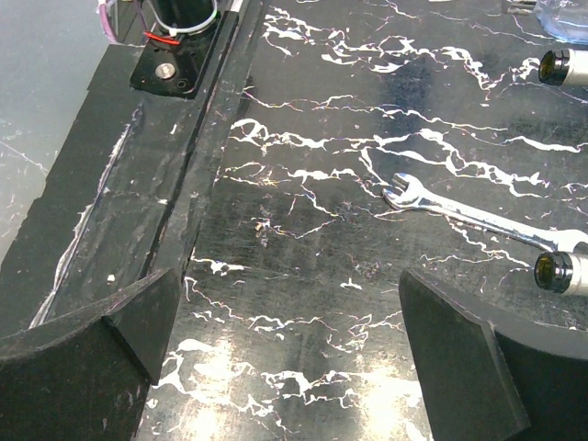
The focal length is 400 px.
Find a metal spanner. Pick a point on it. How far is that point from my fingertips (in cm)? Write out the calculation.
Where the fingertips would meet: at (288, 275), depth ≈ 14.9 cm
Metal spanner: at (415, 197), depth ≈ 33.7 cm
Ahead = object depth - fingertip depth = 33.7 - 14.9 = 18.8 cm
Right of the fingertips ≈ 10.5 cm
Down from the fingertips ≈ -4.2 cm
Straight-line distance = sqrt(ahead^2 + right^2 + down^2) = sqrt(18.8^2 + 10.5^2 + (-4.2)^2) = 21.9 cm
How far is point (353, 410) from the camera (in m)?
0.28
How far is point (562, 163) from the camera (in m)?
0.35
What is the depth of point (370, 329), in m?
0.30
